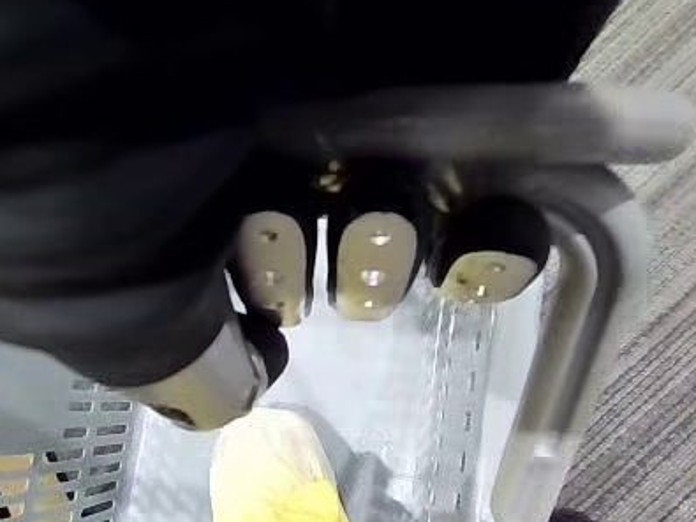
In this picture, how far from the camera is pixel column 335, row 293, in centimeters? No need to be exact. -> approx. 11 centimeters
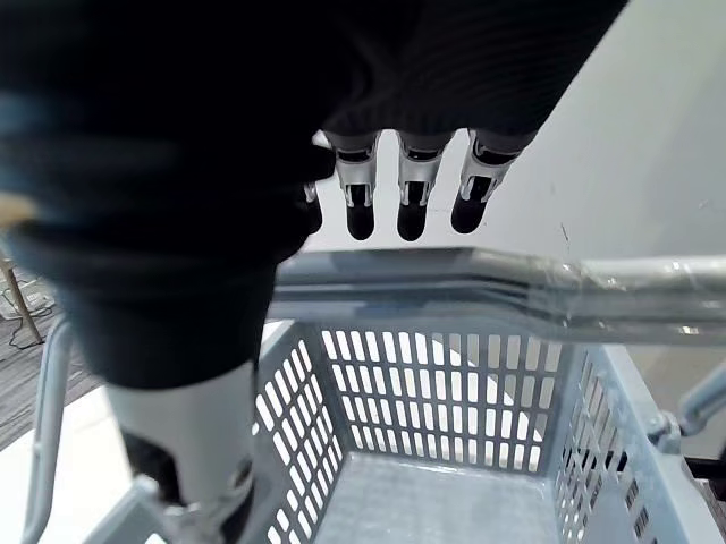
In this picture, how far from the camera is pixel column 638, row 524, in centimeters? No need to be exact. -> approx. 16 centimeters
